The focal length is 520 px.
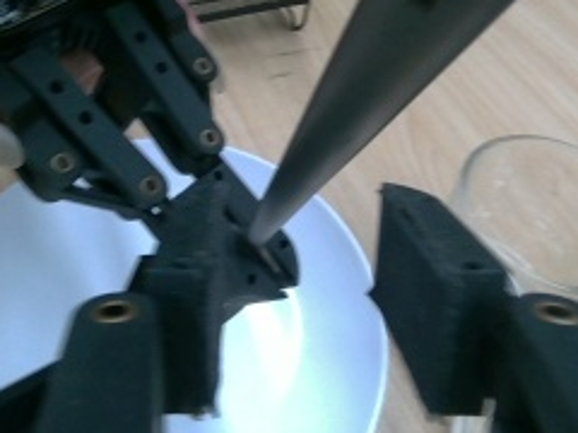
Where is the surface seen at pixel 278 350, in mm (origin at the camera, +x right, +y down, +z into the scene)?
(-5, 60, 237)

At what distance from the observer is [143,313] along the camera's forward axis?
0.221 ft

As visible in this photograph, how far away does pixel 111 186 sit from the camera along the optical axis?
13.7 centimetres

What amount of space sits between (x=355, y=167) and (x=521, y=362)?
0.252 meters

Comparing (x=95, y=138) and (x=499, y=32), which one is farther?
(x=499, y=32)

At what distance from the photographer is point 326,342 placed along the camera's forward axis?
23.6 centimetres

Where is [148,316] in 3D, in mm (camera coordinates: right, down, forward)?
(-18, 13, 67)

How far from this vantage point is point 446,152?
0.329 metres

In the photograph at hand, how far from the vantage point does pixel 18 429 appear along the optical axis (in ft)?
0.203

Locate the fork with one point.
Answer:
(398,37)

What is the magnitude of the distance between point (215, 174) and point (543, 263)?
0.615ft

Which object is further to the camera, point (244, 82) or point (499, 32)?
point (499, 32)

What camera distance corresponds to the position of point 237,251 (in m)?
0.147

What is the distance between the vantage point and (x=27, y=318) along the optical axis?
22.9 centimetres

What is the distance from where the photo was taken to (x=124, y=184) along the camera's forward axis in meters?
0.133

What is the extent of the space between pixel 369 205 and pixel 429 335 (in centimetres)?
22.0

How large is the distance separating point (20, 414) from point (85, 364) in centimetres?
1.2

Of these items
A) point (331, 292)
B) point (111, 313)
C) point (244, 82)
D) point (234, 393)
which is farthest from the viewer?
point (244, 82)
